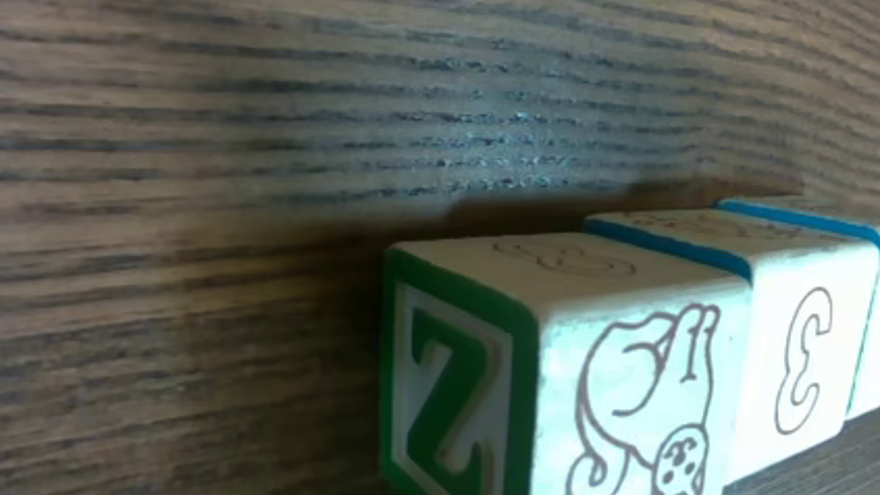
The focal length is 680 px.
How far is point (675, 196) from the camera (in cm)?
10.9
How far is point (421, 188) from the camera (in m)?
0.080
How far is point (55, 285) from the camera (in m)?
0.060
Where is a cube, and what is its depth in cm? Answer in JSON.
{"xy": [566, 333], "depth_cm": 5.7}
